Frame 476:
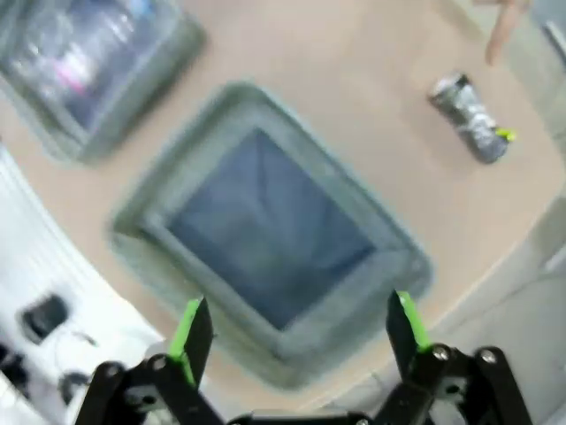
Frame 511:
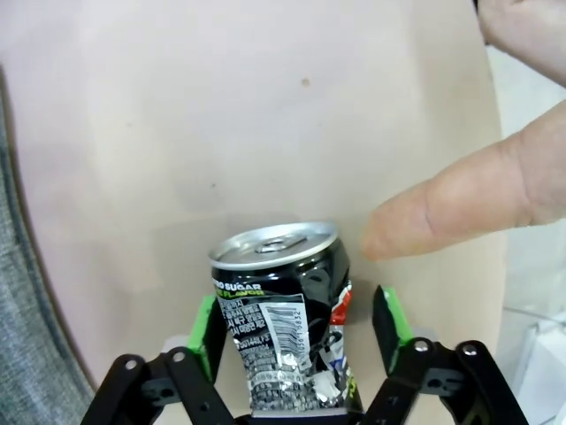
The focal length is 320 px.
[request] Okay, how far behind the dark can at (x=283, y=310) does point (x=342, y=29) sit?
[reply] About 2 centimetres.
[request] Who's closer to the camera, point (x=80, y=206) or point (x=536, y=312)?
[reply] Point (x=80, y=206).
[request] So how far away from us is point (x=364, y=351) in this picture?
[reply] About 16 centimetres.
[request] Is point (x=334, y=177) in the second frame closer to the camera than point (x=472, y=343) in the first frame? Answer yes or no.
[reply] Yes.
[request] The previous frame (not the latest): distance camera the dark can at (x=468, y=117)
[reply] About 30 centimetres.
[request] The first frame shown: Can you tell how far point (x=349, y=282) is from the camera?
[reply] About 38 centimetres.
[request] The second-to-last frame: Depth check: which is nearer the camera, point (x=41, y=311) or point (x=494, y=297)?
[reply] Point (x=41, y=311).
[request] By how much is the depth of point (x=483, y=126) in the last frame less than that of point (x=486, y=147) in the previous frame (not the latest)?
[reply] 18 centimetres.
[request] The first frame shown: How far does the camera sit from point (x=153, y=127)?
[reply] About 36 centimetres.
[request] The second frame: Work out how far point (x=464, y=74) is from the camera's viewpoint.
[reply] About 13 centimetres.
